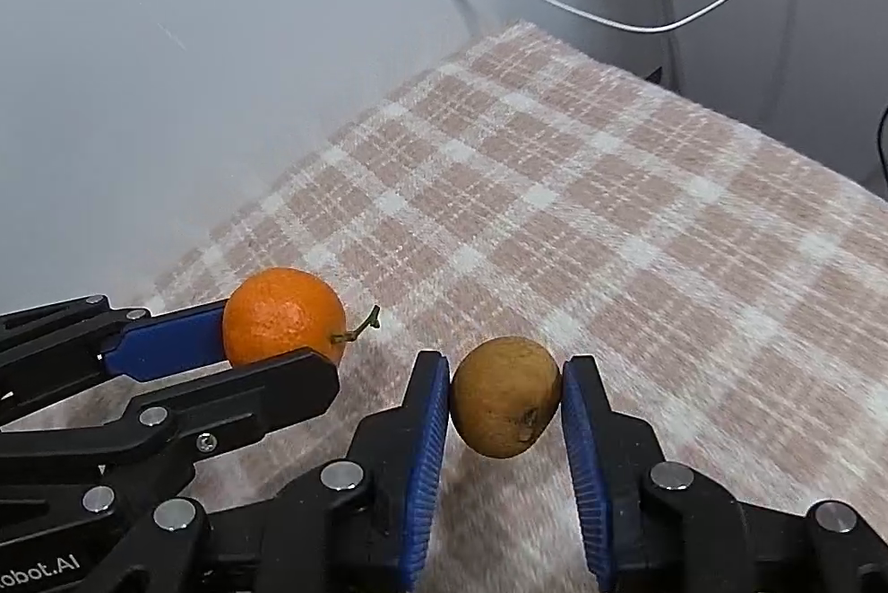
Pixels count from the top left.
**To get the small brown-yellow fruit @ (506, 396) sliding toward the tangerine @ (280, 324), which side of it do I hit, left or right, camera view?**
right

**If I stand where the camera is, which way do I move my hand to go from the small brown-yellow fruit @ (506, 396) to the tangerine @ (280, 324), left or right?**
left

